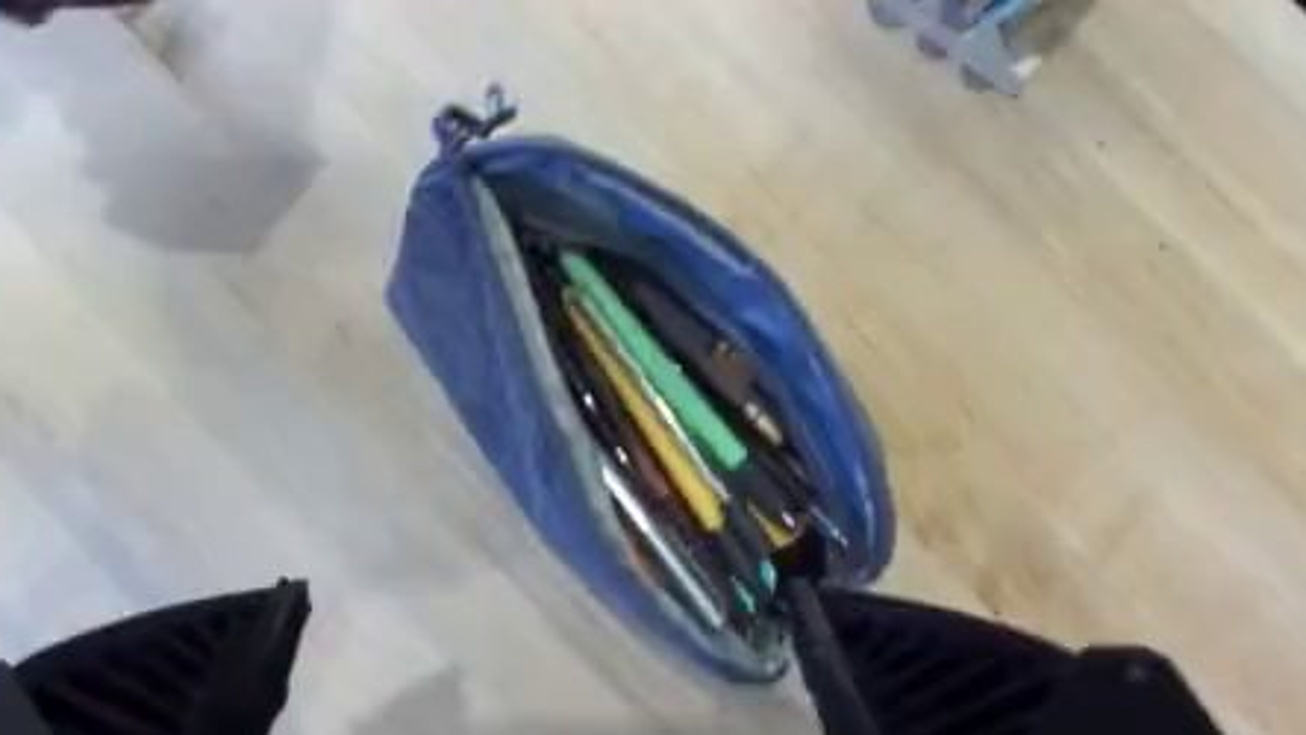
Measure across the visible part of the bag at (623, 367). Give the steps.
Actual size: about 19.6 cm
Edge pixels: (431, 160), (785, 542)
Apparent size = sqrt((785 - 431)^2 + (542 - 160)^2) = 521 px
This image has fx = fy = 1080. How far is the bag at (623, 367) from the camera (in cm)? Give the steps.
Distance = focal length * actual size / apparent size = 1080 * 19.6 / 521 = 40.6 cm
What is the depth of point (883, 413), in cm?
46.4
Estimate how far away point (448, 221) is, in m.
0.396
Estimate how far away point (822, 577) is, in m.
0.428
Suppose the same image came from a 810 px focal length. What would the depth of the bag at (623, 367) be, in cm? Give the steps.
Distance = focal length * actual size / apparent size = 810 * 19.6 / 521 = 30.5 cm
